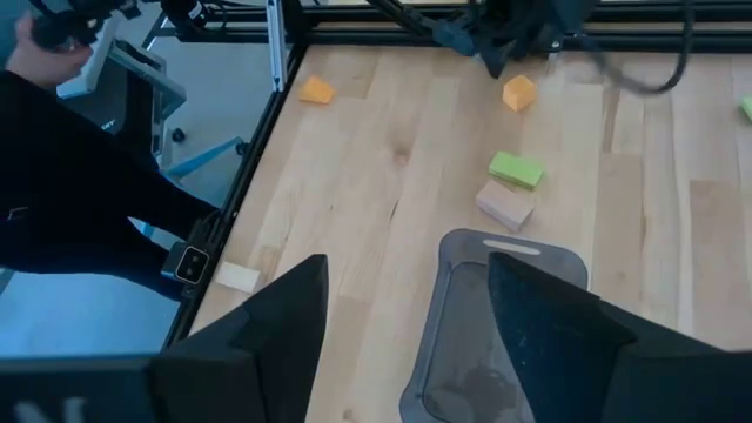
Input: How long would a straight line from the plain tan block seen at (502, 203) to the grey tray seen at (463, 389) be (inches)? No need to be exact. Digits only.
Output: 9
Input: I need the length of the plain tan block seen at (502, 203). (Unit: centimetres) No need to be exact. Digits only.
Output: 6
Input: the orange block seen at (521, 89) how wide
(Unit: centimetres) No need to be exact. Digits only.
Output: 4
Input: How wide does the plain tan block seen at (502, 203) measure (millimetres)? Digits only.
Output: 38
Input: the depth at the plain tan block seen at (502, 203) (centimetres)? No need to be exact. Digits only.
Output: 47
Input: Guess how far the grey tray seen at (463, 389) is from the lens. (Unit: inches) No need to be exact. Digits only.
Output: 16
